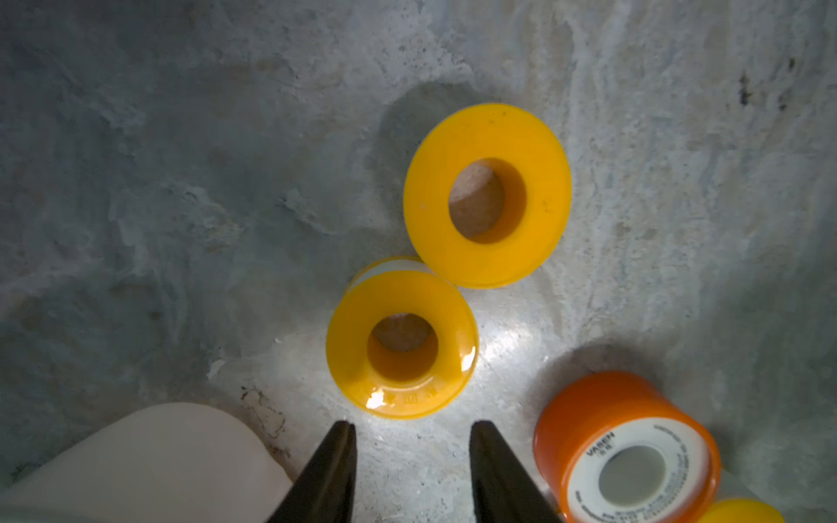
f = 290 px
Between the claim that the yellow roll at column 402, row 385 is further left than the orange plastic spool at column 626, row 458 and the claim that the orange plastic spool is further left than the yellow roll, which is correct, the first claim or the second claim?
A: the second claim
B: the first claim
B
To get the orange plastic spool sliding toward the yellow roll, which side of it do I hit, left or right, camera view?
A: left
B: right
B
